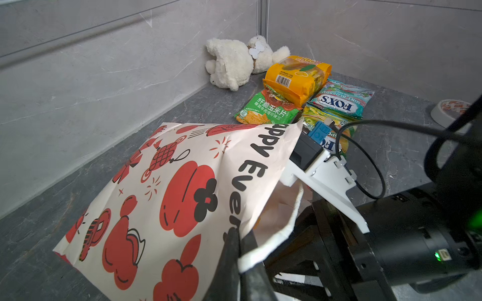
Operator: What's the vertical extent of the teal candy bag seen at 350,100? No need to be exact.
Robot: approx. 35 mm
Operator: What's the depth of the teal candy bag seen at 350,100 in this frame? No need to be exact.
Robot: approx. 437 mm
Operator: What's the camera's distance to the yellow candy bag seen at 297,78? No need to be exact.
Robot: approx. 459 mm
